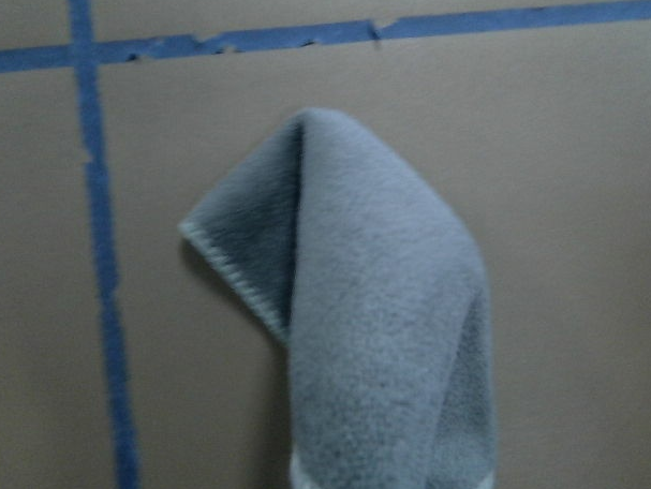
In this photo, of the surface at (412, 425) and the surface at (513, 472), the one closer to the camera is the surface at (412, 425).
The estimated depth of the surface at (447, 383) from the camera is 19.3 cm.
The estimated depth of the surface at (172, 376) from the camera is 20.4 cm.
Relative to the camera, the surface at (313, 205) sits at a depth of 19.7 cm.
